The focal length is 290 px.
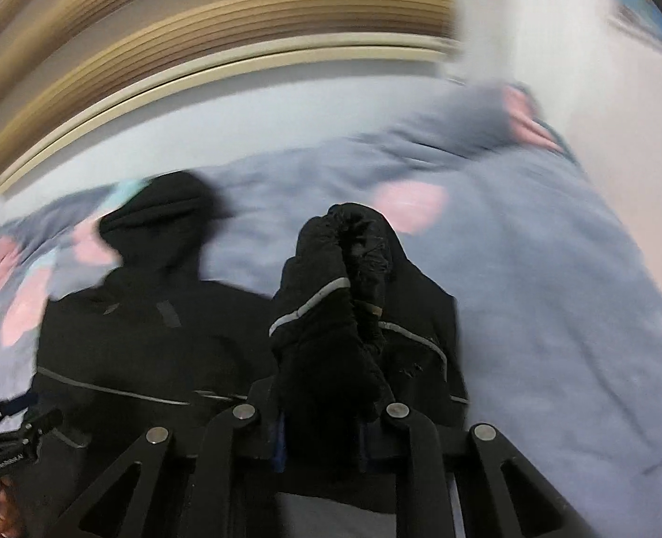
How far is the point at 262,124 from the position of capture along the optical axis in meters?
0.588

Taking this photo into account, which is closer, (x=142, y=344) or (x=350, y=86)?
(x=142, y=344)

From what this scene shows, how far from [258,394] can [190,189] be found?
1.576 feet

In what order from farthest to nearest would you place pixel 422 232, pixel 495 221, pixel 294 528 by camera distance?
pixel 422 232 > pixel 495 221 > pixel 294 528

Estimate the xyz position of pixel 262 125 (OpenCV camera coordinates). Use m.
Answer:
(-0.151, -0.326, 0.590)

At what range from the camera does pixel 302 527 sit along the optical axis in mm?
215

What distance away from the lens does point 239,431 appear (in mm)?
65

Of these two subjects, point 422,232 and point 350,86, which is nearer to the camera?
point 422,232

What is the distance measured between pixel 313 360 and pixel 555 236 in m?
0.331

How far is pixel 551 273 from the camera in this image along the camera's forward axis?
25.3 centimetres

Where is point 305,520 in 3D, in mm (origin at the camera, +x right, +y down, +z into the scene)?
(-24, 266, 221)

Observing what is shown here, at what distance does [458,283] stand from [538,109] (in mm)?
384

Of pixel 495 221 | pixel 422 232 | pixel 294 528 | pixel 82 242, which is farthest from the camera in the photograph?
pixel 82 242

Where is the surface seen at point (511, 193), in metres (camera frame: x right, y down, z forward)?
(0.247, -0.106, 0.332)

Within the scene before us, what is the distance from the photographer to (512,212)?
0.319 metres

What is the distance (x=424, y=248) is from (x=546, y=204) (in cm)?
18.5

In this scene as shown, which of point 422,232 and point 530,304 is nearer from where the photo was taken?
point 530,304

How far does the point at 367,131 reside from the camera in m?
0.632

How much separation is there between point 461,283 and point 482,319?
0.186 feet

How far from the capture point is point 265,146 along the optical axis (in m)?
0.629

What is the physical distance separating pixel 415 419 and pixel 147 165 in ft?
2.553

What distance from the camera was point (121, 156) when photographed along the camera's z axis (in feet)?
1.813

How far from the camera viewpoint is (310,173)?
1.775ft
